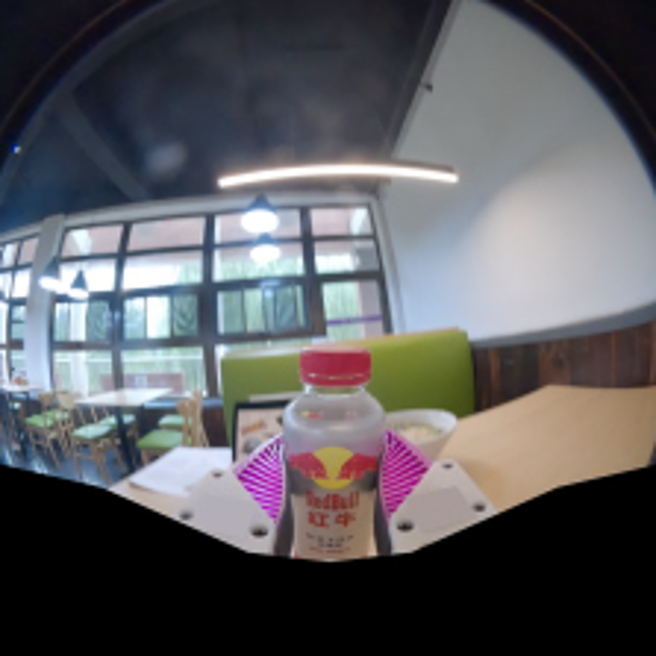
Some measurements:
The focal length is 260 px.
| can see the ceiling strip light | Yes. |
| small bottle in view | Yes. |
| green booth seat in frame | Yes. |
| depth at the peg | No peg in view. |
